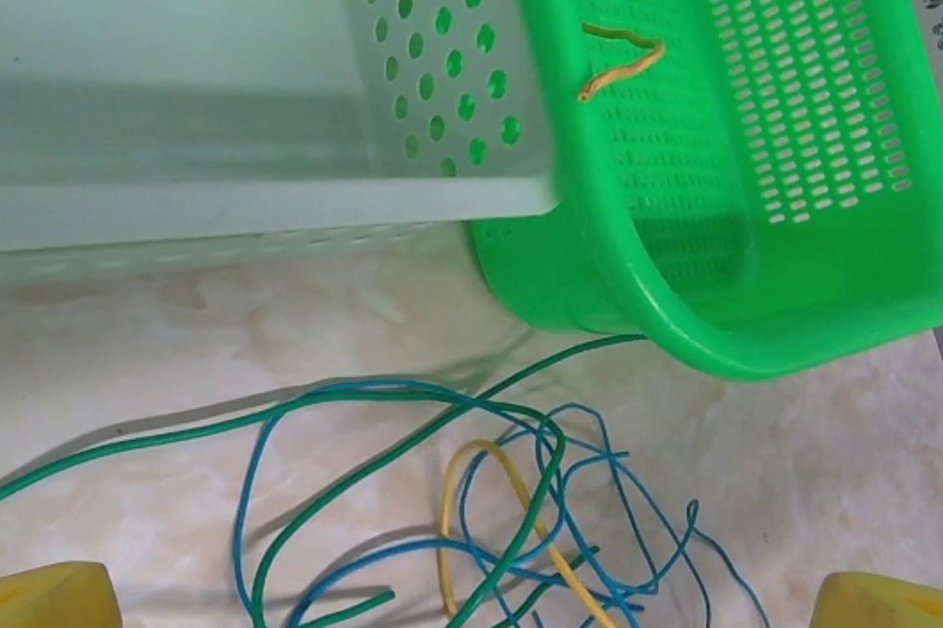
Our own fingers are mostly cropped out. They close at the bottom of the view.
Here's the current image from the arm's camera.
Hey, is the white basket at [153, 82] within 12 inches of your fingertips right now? Yes
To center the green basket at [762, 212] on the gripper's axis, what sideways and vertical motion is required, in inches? 6.5 inches right, then 1.2 inches down
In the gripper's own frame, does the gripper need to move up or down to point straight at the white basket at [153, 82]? Up
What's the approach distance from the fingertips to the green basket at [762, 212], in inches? 12.3 inches
